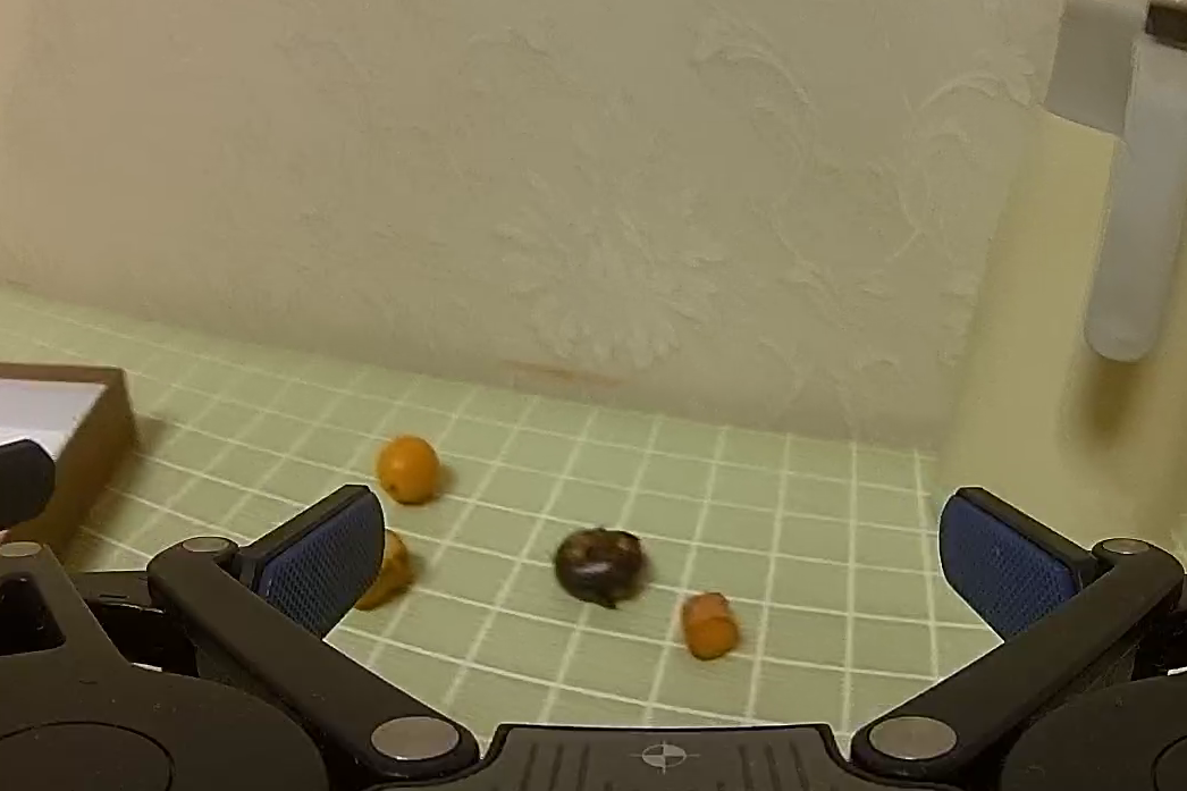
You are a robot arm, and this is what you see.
Input: Which direction would be a mistaken instruction for sliding from the dark brown fruit at (x=600, y=566) over to the round kumquat at (x=410, y=469) in this image, right or left?
Output: right
Input: If the round kumquat at (x=410, y=469) were slid sideways to the nearer side edge of the photo, which edge would it reach, left or right?
Output: left
Input: Would a depth camera at this viewpoint give the round kumquat at (x=410, y=469) a lesser depth reading than the cream thermos jug at (x=1131, y=300)?
Output: no
Input: Which image half, right or left, should the arm drop a lid in so it is on the other side from the cream thermos jug at (x=1131, y=300)?
Output: left
Input: If the image centre were the origin and the x-axis pointed left, would the cream thermos jug at (x=1131, y=300)'s x value be positive or negative?
Output: negative
Input: If you scatter-plot the objects' pixel coordinates on matplotlib's default y-up axes without inverting them, which of the round kumquat at (x=410, y=469) or the cream thermos jug at (x=1131, y=300) is plotted lower?
Output: the cream thermos jug
